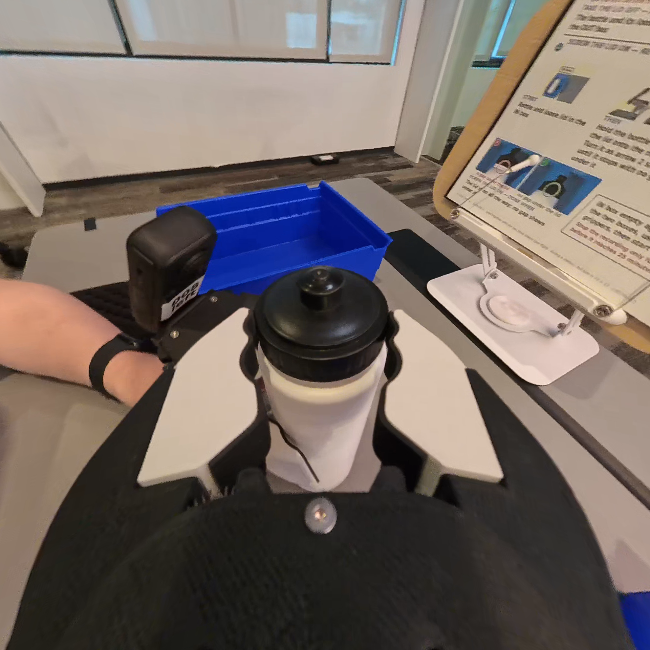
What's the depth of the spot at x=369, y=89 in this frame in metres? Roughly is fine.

2.7

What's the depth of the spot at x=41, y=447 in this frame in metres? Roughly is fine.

0.3

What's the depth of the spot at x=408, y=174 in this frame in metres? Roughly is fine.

2.8

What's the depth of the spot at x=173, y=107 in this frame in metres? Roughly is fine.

2.1

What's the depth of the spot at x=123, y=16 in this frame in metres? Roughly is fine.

1.8

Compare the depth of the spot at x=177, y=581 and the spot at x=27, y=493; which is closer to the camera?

spot at x=177, y=581

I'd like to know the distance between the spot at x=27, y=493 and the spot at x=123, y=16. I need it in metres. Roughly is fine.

2.8

